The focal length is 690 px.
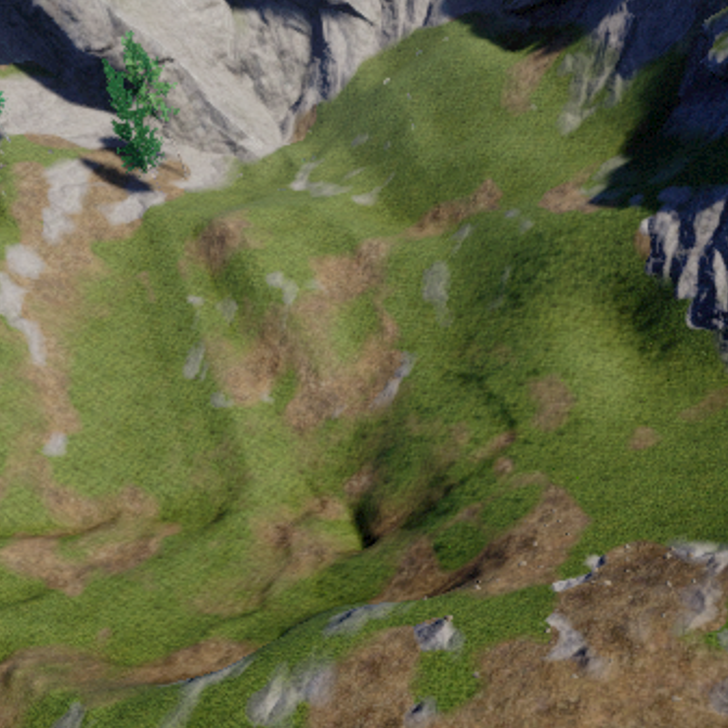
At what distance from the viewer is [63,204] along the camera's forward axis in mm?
63493

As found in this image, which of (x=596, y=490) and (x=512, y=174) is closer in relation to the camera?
(x=596, y=490)

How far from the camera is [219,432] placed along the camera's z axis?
158ft

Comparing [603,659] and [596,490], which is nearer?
[603,659]

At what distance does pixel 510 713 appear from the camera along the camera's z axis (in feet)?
67.5

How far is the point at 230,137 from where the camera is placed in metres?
73.5

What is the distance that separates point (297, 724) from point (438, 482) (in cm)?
1875

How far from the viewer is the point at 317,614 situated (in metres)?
32.2

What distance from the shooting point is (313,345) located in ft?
170

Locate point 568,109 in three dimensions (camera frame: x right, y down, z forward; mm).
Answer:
(16117, -19284, 59768)

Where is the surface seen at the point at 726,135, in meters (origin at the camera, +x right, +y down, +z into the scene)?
(21.49, -12.96, 44.72)

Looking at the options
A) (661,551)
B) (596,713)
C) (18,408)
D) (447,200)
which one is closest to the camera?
(596,713)

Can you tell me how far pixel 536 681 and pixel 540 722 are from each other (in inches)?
62.2

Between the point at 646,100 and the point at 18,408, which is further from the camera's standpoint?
the point at 646,100

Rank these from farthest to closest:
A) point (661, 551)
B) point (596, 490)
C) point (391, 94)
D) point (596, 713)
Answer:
point (391, 94) → point (596, 490) → point (661, 551) → point (596, 713)

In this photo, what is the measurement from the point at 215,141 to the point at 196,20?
1247 cm

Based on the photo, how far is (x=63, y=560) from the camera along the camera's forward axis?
4016 centimetres

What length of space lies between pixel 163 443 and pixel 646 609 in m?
35.3

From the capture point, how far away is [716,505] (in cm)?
2874

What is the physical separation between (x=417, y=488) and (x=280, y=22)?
57.7 m

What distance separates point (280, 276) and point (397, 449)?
19.3 meters

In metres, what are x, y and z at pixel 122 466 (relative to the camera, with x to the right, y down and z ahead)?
(-16.81, 7.38, 47.47)

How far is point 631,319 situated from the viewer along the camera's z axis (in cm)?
4291
